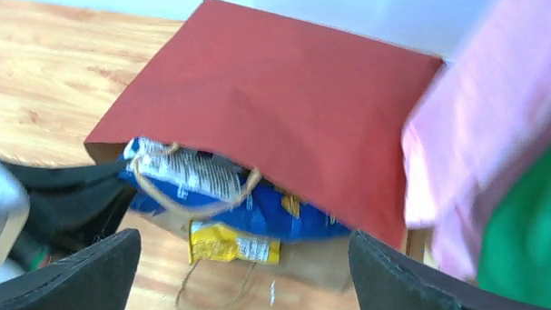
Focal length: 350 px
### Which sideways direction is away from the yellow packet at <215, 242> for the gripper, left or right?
right

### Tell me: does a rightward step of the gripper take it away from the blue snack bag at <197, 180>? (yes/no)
Yes.

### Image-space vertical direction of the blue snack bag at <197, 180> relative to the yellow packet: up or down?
up

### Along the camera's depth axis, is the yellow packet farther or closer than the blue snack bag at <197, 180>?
farther

